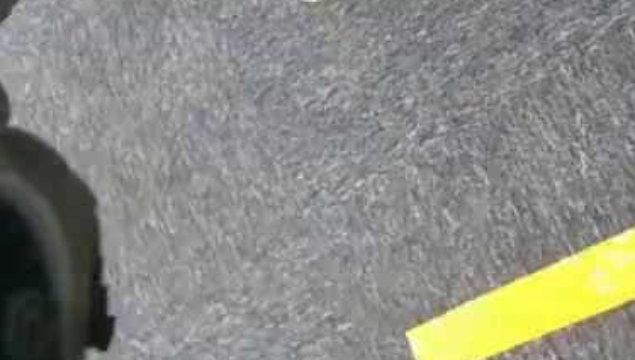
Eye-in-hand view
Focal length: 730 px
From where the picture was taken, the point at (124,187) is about 114 cm away.
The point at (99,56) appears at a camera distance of 113 cm.
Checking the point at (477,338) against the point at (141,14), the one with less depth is the point at (477,338).
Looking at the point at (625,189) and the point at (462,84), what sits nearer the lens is the point at (625,189).
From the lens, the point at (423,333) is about 82 cm away.
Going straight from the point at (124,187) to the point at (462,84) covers 60 cm.
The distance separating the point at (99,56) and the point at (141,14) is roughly 12 cm.
